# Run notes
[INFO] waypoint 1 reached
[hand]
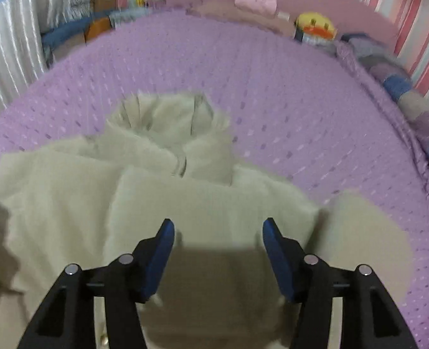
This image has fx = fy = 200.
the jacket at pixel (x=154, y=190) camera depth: 185 millimetres
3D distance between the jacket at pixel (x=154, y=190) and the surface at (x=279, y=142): 271 millimetres
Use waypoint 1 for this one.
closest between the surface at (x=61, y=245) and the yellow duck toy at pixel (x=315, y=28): The surface at (x=61, y=245)
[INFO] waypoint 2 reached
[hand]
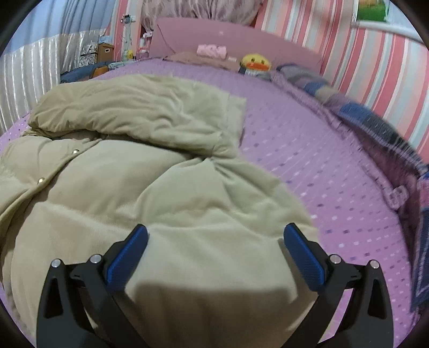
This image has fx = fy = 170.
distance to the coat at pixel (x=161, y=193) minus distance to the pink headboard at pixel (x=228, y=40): -1126 millimetres
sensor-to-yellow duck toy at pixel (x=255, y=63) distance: 1261 millimetres
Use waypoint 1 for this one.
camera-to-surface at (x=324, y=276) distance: 64 millimetres
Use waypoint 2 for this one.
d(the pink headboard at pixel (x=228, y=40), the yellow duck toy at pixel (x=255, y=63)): 403 millimetres
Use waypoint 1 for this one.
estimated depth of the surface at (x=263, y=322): 135 millimetres
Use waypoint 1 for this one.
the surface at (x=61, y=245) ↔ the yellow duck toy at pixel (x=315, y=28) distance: 1521 millimetres
